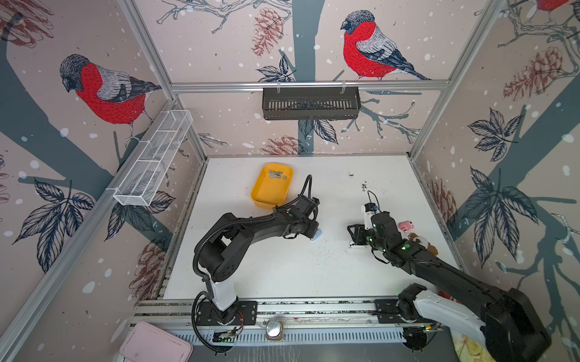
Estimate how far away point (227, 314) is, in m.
0.65
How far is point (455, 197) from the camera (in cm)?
94.7
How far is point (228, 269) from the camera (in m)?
0.49
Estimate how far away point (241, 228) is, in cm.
52.0
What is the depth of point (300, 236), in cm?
82.0
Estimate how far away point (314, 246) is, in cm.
90.2
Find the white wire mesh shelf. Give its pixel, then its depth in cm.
(152, 155), 80.1 cm
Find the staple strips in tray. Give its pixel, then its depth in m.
(272, 174), 1.147 m
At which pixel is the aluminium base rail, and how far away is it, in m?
(368, 320), 0.732 m
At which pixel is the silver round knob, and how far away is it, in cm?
(274, 326), 63.0 cm
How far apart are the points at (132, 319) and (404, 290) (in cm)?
90.6
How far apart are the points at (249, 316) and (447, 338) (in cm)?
64.4
